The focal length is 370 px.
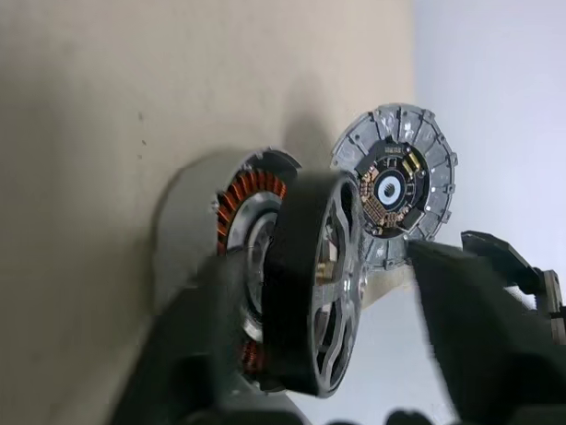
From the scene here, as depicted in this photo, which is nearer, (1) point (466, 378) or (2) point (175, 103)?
(1) point (466, 378)

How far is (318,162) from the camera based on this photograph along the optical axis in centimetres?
24.4

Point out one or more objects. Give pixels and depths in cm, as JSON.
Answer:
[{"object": "motor housing", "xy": [252, 195], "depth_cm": 13.1}]

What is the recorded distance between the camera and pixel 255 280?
4.93 inches

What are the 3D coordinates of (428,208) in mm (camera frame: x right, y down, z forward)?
(83, -2, 206)

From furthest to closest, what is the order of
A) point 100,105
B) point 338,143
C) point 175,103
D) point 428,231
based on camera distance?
1. point 428,231
2. point 338,143
3. point 175,103
4. point 100,105

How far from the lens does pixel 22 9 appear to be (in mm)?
80

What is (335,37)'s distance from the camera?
0.911ft

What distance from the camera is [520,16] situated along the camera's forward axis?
773 mm

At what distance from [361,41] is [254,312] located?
31.7 centimetres

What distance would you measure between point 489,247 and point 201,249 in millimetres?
206

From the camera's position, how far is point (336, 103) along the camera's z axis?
278 mm

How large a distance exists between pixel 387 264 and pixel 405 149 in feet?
0.206

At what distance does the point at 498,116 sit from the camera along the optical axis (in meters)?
0.775

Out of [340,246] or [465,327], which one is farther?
[340,246]

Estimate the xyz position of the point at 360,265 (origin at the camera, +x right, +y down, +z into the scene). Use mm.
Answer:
(32, 22, 149)

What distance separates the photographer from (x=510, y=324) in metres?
0.071

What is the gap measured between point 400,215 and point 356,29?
21.8 cm
